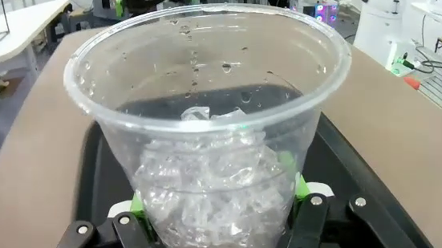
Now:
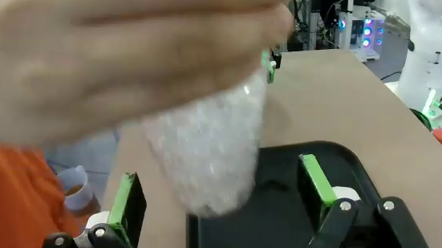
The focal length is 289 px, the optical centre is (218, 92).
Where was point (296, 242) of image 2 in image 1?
hidden
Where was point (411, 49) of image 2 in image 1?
[366, 0]
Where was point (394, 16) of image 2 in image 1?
[347, 5]
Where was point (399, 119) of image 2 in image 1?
[359, 65]
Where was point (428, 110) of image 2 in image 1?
[391, 67]
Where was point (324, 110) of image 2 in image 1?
[266, 57]
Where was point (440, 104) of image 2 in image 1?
[405, 61]
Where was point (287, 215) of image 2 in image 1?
hidden
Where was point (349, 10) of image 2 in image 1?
out of view
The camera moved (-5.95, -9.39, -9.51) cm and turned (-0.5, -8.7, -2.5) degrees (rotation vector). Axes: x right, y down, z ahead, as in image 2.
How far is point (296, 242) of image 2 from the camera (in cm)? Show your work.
Same point in image 1: hidden, so can't triangulate
Depth by eye ≈ 32.5 cm
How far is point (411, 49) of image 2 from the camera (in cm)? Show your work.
Same point in image 1: (366, 0)
Lens distortion: too large to triangulate
Depth by eye ≈ 63.8 cm
